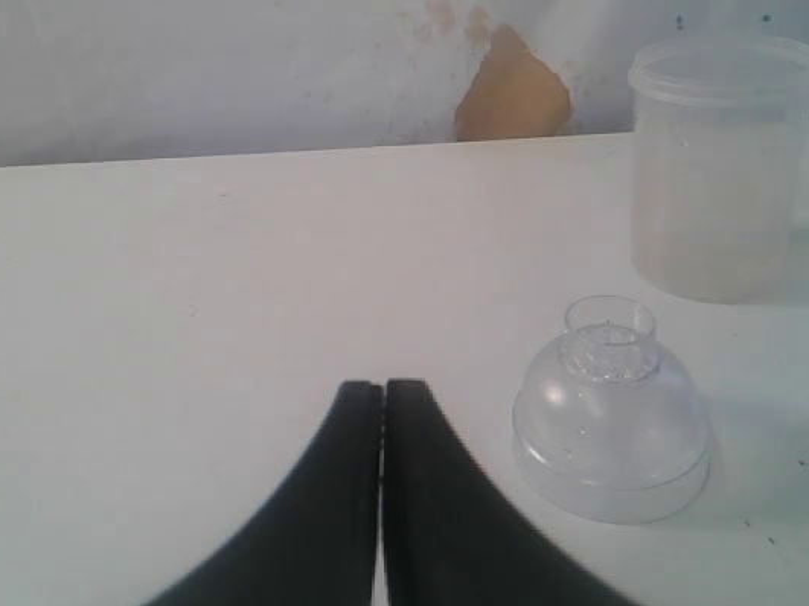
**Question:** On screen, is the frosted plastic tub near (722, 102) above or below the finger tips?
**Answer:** above

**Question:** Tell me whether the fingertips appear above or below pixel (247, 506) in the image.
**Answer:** above

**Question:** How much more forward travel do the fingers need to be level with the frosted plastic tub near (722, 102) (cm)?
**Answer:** 29 centimeters

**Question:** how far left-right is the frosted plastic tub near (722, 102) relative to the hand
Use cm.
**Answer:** right by 18 centimeters

